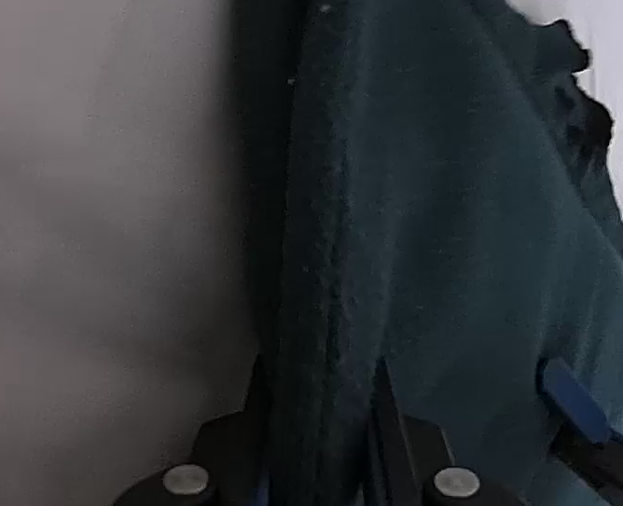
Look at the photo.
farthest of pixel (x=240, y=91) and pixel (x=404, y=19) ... pixel (x=404, y=19)
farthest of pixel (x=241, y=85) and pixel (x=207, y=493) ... pixel (x=241, y=85)
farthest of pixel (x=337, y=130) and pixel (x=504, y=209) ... pixel (x=504, y=209)
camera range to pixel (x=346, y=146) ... 0.121 meters
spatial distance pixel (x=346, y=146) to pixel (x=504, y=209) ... 0.081 meters
